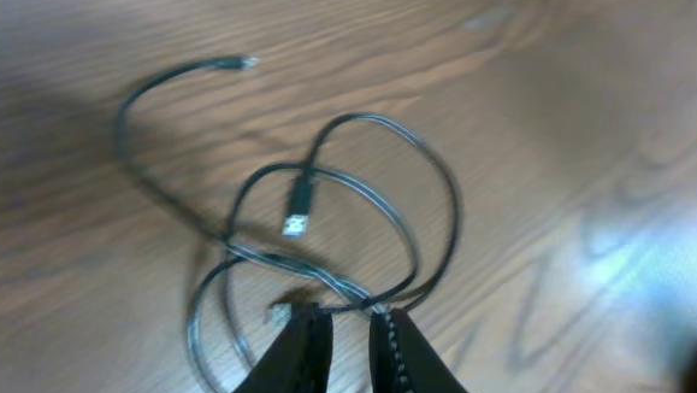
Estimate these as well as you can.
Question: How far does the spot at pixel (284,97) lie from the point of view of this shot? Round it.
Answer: 30 cm

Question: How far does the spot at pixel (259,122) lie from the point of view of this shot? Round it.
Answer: 28 cm

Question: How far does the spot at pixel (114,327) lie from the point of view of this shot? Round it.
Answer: 22 cm

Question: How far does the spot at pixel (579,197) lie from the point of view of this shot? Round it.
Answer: 40 cm

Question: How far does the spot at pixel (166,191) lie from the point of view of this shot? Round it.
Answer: 25 cm

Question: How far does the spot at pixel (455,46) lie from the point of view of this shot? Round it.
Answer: 38 cm

